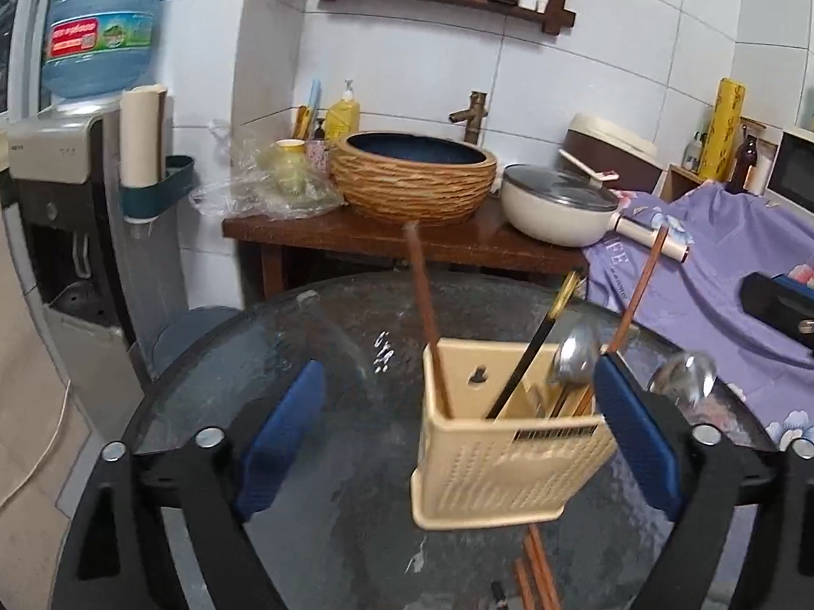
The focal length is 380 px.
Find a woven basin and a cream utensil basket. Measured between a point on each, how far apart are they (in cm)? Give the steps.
Woven basin: pixel (396, 177), depth ≈ 72.3 cm
Cream utensil basket: pixel (483, 473), depth ≈ 21.7 cm
Gap across the image ≈ 31.8 cm
Depth gap = 72.3 - 21.7 = 50.6 cm
Distance = sqrt(gap across the image^2 + depth gap^2) = sqrt(31.8^2 + 50.6^2) = 59.8 cm
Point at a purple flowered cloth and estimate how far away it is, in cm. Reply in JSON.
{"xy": [736, 236], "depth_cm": 84.4}
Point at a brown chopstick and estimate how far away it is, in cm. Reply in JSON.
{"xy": [431, 324], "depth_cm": 23.3}
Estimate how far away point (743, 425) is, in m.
0.390
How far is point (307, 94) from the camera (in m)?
1.011
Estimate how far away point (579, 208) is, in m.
0.762
